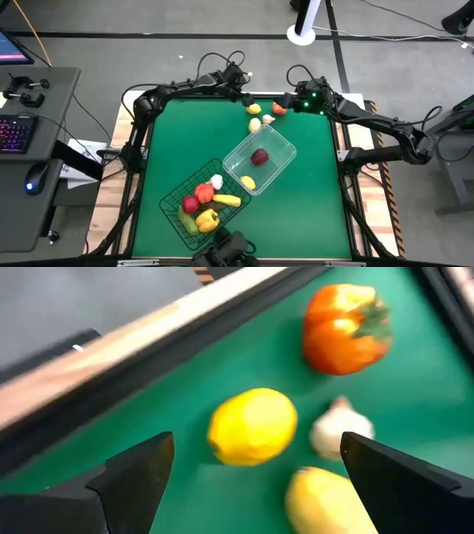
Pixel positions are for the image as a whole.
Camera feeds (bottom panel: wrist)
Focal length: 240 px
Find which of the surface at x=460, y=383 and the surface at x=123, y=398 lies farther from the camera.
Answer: That's the surface at x=460, y=383.
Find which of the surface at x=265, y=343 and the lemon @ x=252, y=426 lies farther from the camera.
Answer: That's the surface at x=265, y=343.
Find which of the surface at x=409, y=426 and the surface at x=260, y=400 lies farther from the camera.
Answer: That's the surface at x=409, y=426.
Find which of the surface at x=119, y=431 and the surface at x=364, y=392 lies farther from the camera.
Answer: That's the surface at x=364, y=392.
